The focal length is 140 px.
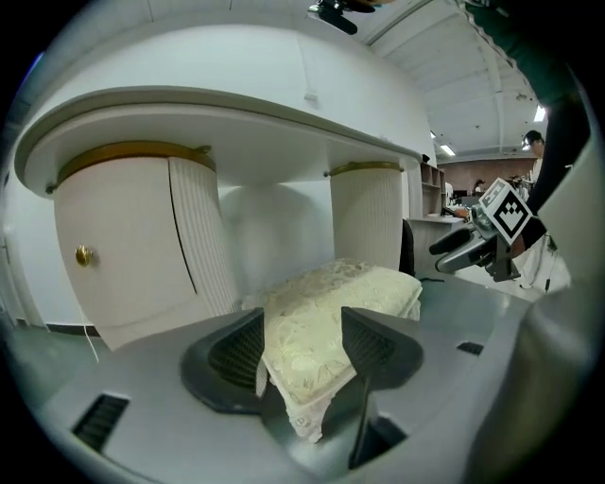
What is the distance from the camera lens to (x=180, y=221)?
17.5 centimetres

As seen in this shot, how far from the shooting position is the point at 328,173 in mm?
537

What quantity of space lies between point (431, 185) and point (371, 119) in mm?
926

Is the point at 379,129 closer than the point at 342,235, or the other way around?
the point at 342,235

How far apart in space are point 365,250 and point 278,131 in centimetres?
42.8

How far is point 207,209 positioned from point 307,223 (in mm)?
580

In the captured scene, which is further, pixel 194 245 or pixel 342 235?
pixel 342 235

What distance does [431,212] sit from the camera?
1.377 m

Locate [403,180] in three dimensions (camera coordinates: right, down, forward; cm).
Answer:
(90.2, -54.3, 107.6)

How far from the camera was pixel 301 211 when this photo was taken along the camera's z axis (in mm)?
754

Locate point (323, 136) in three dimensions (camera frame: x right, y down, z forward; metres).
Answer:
(0.038, -0.189, 0.225)

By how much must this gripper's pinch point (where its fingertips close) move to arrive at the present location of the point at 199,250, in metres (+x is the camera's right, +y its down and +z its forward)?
(-0.186, -0.035, 0.105)

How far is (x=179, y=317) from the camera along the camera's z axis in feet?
0.540

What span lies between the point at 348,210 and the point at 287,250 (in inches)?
15.94

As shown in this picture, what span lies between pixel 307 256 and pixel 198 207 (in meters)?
0.653

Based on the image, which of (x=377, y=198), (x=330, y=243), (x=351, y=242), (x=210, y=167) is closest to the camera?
(x=210, y=167)

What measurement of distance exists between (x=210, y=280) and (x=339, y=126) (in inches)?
14.78

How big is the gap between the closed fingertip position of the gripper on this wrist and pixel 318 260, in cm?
74.8

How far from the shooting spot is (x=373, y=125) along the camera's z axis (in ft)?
2.811

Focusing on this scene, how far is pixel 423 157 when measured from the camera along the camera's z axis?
3.208 ft

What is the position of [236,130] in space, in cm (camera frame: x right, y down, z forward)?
(-9.8, -16.2, 16.9)

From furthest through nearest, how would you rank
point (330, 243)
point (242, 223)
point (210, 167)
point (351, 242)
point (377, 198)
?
point (330, 243) → point (242, 223) → point (351, 242) → point (377, 198) → point (210, 167)

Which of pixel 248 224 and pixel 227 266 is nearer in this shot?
pixel 227 266

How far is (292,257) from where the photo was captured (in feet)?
2.547

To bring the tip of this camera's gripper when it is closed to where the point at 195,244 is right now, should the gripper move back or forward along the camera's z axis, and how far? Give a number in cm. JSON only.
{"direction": "forward", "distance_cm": 9.5}

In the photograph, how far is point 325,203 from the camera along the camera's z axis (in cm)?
81.5

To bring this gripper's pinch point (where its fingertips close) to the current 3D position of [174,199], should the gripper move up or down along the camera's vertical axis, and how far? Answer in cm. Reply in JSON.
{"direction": "up", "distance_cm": 11.3}
